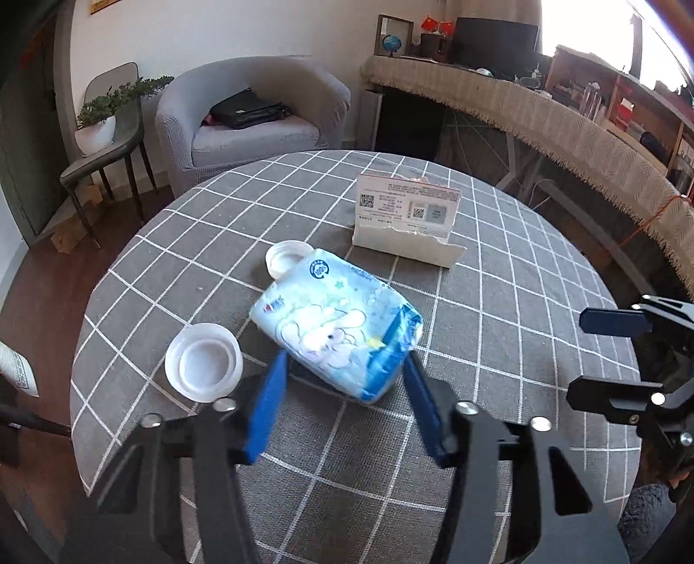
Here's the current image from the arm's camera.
**Range to the torn card box, in meters? Reply in plain English.**
The depth is 0.189 metres.

**The point at [532, 368] from the point at [453, 360], distance, in meters? Reply in plain English.**
It's about 0.059 metres.

**Distance of the tissue pack from the lens, in meters? Reply in plain English.**
Roughly 0.122 metres.

**is there a desk here
Reply YES or NO.**
YES.

